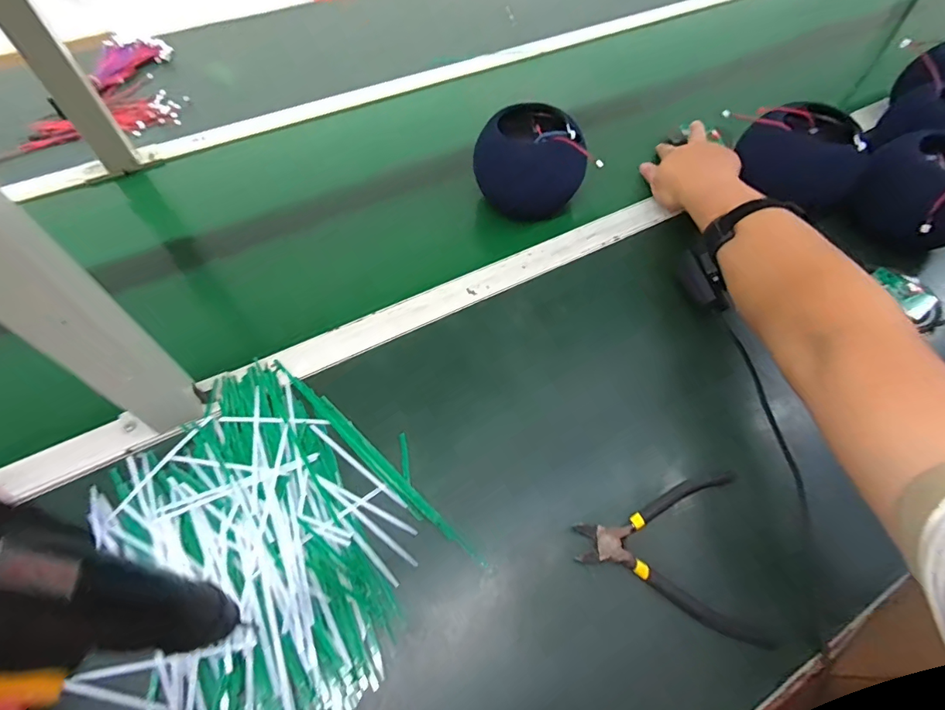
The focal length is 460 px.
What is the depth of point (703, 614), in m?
0.350
